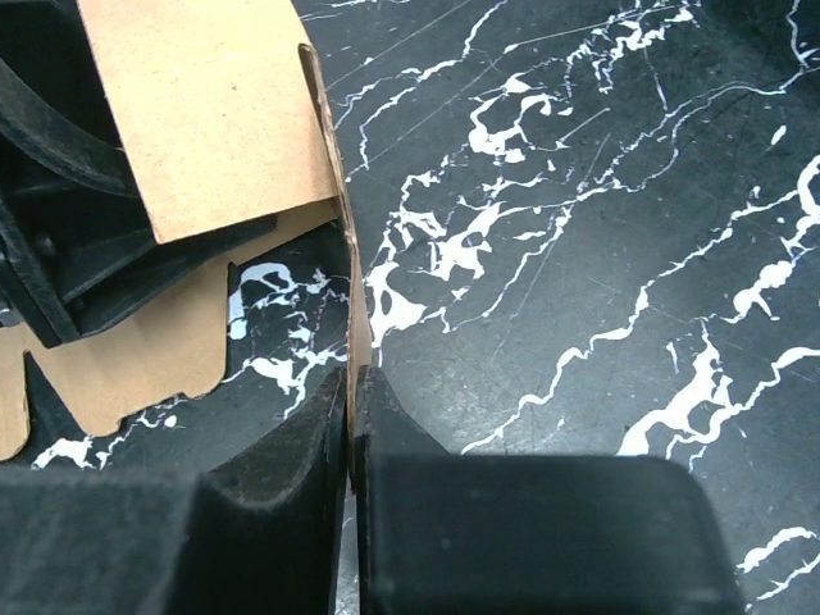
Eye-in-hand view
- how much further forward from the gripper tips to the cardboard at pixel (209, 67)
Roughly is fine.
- 51 mm or so.
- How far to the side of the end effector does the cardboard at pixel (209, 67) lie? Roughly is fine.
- 34 mm to the left or so.
